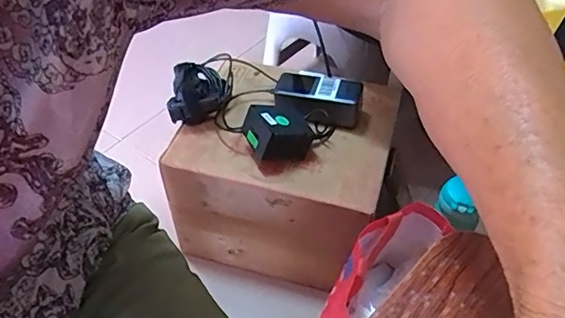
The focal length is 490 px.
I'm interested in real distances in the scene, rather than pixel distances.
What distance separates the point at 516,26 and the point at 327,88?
1.817ft

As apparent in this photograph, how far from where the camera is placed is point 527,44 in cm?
21.0

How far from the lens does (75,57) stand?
19.3cm

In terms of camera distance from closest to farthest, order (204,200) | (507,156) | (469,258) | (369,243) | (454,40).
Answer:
(507,156) → (454,40) → (469,258) → (369,243) → (204,200)

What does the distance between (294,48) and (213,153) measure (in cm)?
34.7

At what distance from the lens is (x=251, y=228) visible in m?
0.77

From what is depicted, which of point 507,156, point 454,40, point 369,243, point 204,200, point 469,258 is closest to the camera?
point 507,156

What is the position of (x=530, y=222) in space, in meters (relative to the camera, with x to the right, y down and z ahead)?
(0.083, 0.021, 0.164)

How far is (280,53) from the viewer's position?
1019 mm

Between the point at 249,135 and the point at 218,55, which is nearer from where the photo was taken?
the point at 249,135

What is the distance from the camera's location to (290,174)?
705mm

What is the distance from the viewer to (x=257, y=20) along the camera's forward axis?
2.943ft

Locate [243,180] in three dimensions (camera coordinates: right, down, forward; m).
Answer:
(-0.056, 0.030, 0.706)

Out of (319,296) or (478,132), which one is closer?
(478,132)

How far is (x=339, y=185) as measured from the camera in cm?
69.3

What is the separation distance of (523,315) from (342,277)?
52.4 centimetres

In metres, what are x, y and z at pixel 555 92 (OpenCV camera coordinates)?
(0.108, -0.026, 0.195)

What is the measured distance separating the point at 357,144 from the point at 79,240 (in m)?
0.50

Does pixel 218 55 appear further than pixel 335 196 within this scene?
Yes

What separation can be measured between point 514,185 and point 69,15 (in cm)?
17.5

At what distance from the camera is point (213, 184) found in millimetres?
718

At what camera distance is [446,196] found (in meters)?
0.71

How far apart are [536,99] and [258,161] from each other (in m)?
0.54
